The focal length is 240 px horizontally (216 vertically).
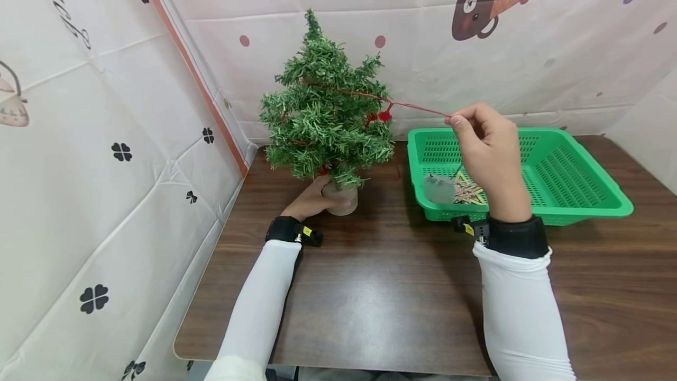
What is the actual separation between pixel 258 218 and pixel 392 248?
309 mm

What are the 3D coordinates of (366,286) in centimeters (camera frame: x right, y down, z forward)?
(5.2, 19.8, 44.7)

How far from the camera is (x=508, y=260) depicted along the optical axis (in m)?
0.298

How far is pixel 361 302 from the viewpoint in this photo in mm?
428

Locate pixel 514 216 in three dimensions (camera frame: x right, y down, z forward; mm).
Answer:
(213, 37, 296)

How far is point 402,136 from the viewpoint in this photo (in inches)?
26.81

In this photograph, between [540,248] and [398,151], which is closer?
[540,248]

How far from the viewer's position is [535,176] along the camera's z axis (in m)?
0.581

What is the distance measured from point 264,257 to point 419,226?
1.047 ft

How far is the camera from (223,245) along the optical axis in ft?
1.733

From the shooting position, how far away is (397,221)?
0.534m

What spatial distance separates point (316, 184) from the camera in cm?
55.4

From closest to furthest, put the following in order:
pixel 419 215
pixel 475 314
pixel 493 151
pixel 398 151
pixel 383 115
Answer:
pixel 493 151
pixel 383 115
pixel 475 314
pixel 419 215
pixel 398 151

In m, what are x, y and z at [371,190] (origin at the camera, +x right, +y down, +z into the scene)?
(0.084, 0.004, 0.606)

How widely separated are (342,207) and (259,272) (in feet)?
0.687

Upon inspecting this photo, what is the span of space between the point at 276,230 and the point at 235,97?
1.187ft

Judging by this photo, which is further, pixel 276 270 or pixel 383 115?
pixel 276 270

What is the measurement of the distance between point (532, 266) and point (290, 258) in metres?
0.352

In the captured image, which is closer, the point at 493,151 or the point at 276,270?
the point at 493,151

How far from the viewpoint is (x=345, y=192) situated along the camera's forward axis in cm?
53.9

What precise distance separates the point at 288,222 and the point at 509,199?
364mm

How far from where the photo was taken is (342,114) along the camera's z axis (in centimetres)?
40.4

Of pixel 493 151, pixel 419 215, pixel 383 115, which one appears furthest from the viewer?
pixel 419 215
